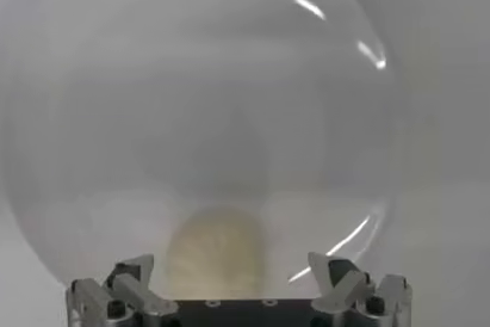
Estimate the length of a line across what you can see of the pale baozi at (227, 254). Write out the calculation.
Actual size ~ 8.2 cm
Edges: (167, 254), (265, 254)
Size in pixels = 265 - 167 = 98 px
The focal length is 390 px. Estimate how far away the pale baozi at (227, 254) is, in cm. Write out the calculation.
Distance from the camera = focal length * actual size / size in pixels = 390 * 8.2 / 98 = 32.6 cm
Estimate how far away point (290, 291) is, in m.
0.332
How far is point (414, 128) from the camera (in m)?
0.342
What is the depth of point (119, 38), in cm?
30.5
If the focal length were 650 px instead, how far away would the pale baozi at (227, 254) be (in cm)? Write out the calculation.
Distance from the camera = focal length * actual size / size in pixels = 650 * 8.2 / 98 = 54.4 cm
